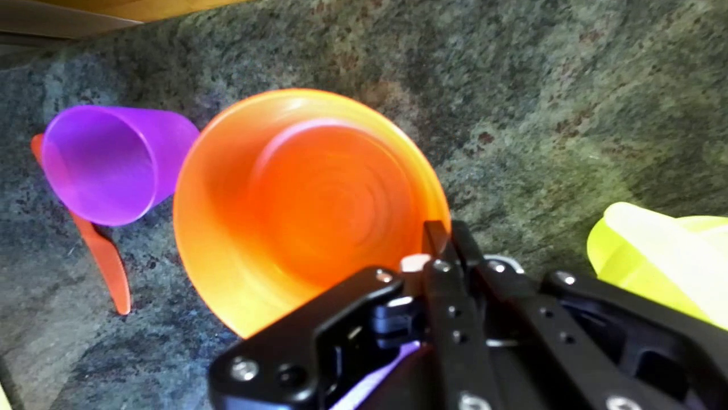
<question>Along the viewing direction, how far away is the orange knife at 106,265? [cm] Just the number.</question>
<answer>38.1</answer>
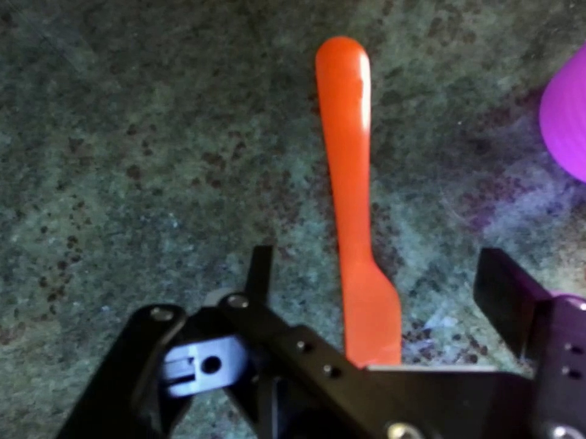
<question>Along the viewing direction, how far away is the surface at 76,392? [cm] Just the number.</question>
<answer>16.5</answer>
